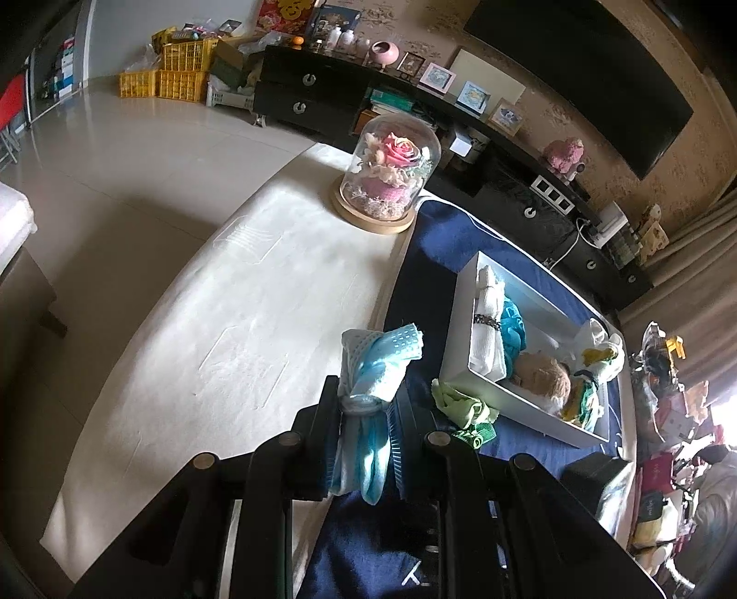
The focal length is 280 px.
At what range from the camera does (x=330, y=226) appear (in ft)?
1.085

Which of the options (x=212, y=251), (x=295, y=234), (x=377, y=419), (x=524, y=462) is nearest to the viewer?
(x=524, y=462)

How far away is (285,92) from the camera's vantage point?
909 millimetres

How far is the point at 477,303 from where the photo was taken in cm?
28.1

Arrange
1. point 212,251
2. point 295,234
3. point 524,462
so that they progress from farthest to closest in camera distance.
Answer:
1. point 295,234
2. point 212,251
3. point 524,462

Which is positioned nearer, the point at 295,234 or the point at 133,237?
the point at 295,234

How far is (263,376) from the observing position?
8.67 inches

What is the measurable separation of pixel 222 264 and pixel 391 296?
0.593ft

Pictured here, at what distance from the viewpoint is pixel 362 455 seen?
0.090m

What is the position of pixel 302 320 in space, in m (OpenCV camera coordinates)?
(-0.057, 0.006, 0.257)

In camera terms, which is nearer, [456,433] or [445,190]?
[456,433]

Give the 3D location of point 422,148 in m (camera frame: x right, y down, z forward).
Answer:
(0.069, -0.199, 0.294)

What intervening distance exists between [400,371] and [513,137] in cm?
134.2

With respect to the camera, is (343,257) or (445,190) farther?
(445,190)

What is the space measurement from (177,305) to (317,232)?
0.176m

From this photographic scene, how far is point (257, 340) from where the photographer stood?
0.233m

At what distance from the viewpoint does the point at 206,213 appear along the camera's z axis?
0.789 metres

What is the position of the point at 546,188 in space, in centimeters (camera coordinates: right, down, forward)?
(79.4, -54.9, 96.3)

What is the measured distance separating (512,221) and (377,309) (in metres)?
1.140

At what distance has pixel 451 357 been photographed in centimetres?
27.1

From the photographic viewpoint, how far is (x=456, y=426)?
0.248 metres

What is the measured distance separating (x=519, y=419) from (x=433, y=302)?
172 mm

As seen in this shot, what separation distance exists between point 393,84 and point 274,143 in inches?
22.78
